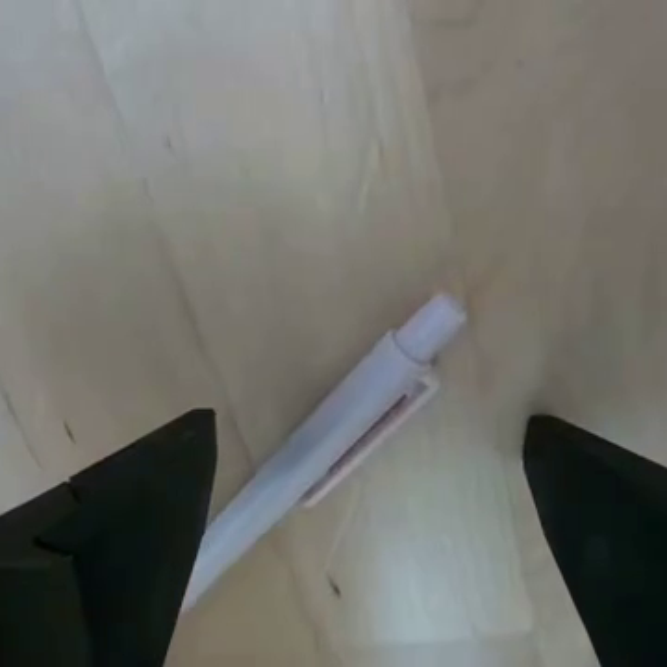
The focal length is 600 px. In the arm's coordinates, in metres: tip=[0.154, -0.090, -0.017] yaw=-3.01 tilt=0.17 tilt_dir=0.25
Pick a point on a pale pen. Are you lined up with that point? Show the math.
Pale pen: pixel (352, 436)
Going straight down, the gripper lands at: (375, 444)
Error right in the picture ≈ -0.004 m
Error up in the picture ≈ 0.003 m
Picture right, in the arm's axes = (cos(yaw), sin(yaw)) = (cos(-3.01), sin(-3.01)) = (-0.991, -0.131)
Picture up, in the arm's axes = (-sin(yaw), cos(yaw)) = (0.131, -0.991)
Move = error right × picture right + error up × picture up = -0.004 × (-0.991, -0.131) + 0.003 × (0.131, -0.991) = (0.004, -0.002) m
Target = tip + move = (0.154, -0.090) + (0.004, -0.002) = (0.158, -0.092) m
Length of the move = √(0.004² + (-0.002)²) = 0.004 m
Lined up (within 0.02 m)? 0.004 < 0.02, so yes
